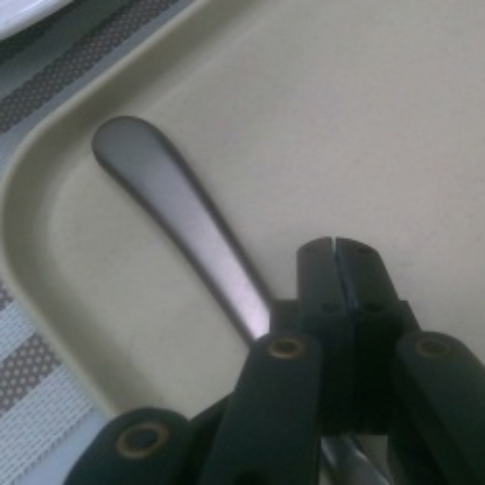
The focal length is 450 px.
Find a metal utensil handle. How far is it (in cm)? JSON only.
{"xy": [170, 204], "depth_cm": 11.9}
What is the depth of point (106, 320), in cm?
11.5
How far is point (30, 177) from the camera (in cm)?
11.8
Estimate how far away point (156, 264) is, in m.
0.119
